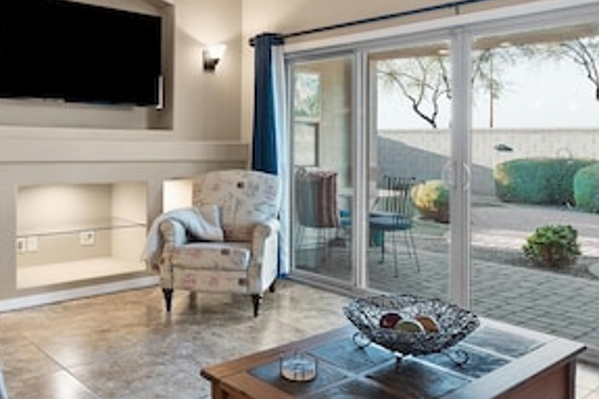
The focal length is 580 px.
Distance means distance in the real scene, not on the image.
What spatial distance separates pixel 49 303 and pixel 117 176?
107 cm

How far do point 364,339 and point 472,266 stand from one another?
6.64 feet

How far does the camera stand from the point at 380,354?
6.94 ft

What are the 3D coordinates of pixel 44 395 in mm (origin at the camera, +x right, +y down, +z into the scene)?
(-1224, 925, 2852)

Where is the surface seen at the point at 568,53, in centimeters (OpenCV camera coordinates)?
(160, -88, 348)

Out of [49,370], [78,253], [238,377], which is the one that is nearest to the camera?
[238,377]

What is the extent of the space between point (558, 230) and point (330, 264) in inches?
76.5

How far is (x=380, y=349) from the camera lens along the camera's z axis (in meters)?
2.15

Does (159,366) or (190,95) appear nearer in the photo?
(159,366)

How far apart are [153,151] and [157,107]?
47 centimetres

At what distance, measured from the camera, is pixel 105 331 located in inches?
148

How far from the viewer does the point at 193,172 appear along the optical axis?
200 inches

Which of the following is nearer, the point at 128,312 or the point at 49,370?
the point at 49,370

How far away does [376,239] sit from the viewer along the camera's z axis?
4.73 m

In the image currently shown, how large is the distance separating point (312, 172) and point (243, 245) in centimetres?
104

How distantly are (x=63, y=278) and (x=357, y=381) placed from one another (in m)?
3.23

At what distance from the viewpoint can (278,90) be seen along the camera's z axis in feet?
16.4

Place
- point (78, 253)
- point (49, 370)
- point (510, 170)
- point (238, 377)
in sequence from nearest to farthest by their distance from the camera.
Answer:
point (238, 377) < point (49, 370) < point (510, 170) < point (78, 253)

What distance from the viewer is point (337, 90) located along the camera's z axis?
15.8 ft

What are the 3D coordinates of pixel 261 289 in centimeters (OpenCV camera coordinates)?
(-27, 61, 415)

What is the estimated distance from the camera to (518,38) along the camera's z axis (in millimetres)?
3696

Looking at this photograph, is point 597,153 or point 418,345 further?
point 597,153

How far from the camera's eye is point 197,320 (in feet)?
13.2
